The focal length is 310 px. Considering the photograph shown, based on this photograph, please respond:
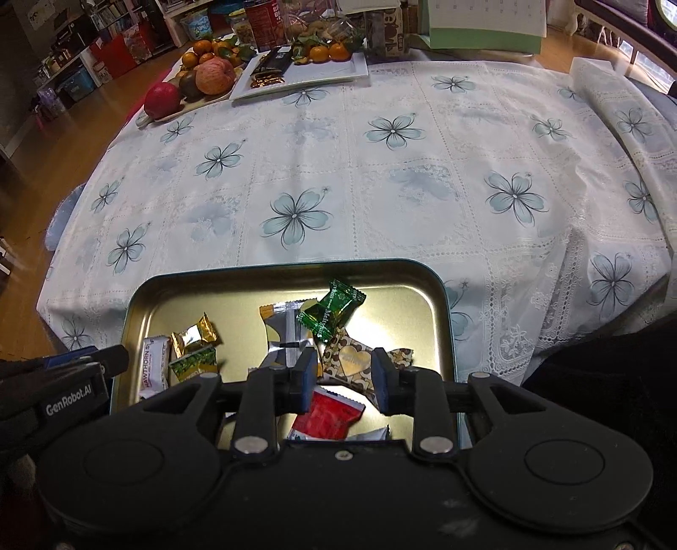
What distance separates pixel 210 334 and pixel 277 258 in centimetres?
10.2

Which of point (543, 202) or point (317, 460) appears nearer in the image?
point (317, 460)

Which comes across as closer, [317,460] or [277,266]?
[317,460]

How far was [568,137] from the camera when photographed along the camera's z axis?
351 mm

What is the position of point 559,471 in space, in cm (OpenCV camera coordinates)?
(4.0, 3.6, 4.1)

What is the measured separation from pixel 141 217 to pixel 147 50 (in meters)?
2.70

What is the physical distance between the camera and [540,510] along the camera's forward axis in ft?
0.11

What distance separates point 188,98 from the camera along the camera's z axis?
0.55 meters

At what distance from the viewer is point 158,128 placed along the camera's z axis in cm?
51.1

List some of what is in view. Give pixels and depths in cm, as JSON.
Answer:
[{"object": "red packet", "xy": [328, 413], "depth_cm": 22.9}, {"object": "white hawthorn bar", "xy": [153, 364], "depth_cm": 26.2}, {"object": "fruit board", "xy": [202, 103], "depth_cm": 52.3}, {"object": "green candy", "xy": [334, 309], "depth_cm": 26.1}, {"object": "heart-print packet", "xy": [349, 362], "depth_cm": 23.7}, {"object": "gold candy", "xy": [195, 334], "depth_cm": 26.7}]

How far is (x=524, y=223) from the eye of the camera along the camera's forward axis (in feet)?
0.99

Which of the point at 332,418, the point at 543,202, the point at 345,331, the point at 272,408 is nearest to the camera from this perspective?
the point at 272,408

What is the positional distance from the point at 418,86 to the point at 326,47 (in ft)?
0.74

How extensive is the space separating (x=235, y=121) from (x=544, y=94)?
0.55 m

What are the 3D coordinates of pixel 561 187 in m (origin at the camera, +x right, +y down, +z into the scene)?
(0.265, -0.110, 0.312)

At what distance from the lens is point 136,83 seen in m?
1.64

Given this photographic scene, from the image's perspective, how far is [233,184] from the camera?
385 millimetres

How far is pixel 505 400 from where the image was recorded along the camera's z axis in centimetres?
7.6
